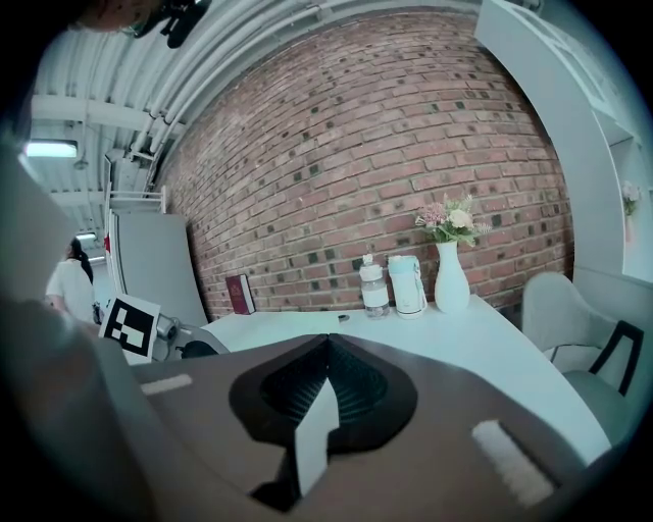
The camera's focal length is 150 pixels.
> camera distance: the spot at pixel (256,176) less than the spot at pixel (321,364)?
no
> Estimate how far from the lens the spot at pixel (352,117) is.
Roughly 0.475 meters from the viewpoint.
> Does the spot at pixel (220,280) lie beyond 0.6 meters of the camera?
yes
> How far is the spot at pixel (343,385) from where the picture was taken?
I'd estimate 0.081 meters.
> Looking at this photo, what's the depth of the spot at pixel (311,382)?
Looks like 0.082 meters.
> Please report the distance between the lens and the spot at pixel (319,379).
0.090 meters from the camera.
